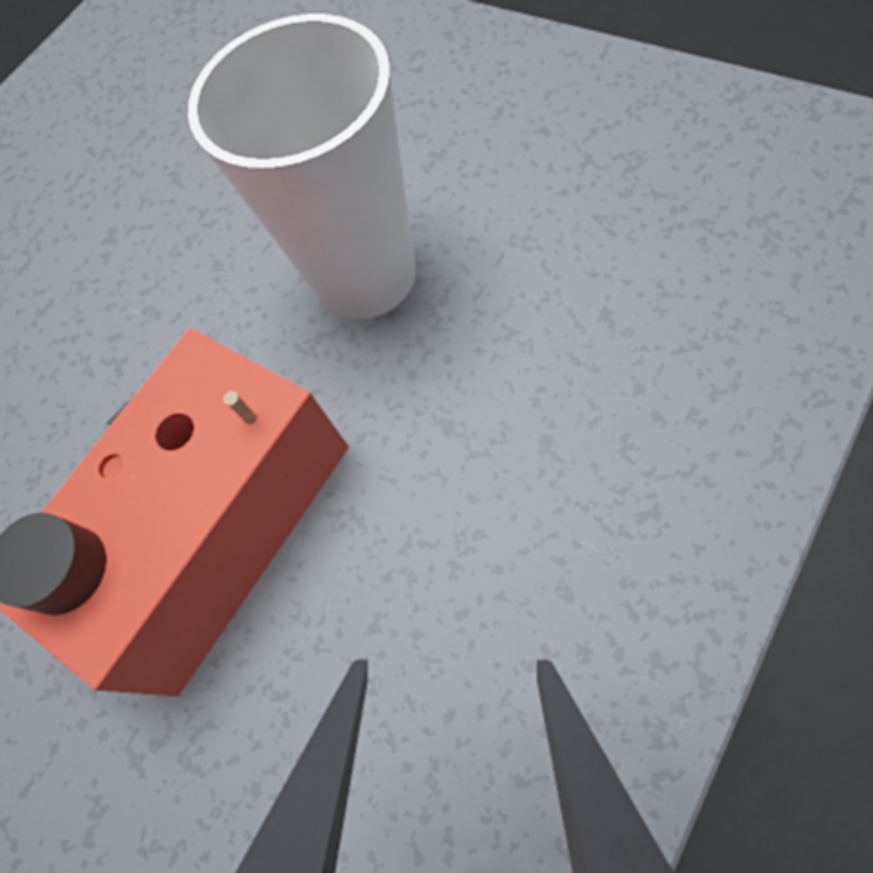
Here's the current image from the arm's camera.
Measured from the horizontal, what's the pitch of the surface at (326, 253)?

84 deg

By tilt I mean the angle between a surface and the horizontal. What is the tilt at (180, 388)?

0 deg

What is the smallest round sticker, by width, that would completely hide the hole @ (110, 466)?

0.4 inches

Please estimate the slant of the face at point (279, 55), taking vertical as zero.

6 deg

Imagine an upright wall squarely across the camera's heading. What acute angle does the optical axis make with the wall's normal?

65 deg

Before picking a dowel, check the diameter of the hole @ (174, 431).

0.6 inches

